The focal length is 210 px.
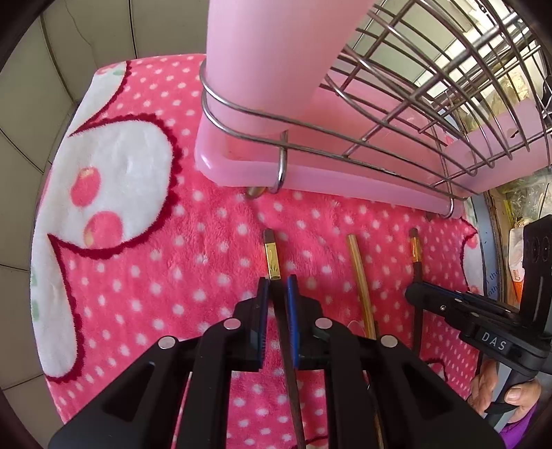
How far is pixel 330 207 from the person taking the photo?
0.508 ft

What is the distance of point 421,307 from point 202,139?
0.204 meters

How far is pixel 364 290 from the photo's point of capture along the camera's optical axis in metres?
0.137

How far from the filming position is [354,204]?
161 mm

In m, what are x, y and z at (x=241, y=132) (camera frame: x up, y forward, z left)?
(0.048, 0.103, 0.018)

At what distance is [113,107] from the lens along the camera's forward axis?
0.413 ft

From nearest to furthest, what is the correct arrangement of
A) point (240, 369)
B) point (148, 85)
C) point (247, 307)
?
point (240, 369) < point (247, 307) < point (148, 85)

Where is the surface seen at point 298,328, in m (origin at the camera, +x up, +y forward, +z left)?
(-0.041, 0.077, -0.009)

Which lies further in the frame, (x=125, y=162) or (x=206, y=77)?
(x=125, y=162)

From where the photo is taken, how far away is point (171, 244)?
119 millimetres

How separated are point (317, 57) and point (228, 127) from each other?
57 millimetres

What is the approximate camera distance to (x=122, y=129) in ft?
0.413

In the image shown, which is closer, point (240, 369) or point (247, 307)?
point (240, 369)

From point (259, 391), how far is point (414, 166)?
0.199 m

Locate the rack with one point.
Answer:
(381,112)

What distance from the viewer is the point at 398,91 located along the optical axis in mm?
62

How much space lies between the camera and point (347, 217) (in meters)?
0.157

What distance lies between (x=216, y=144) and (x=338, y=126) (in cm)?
8.0
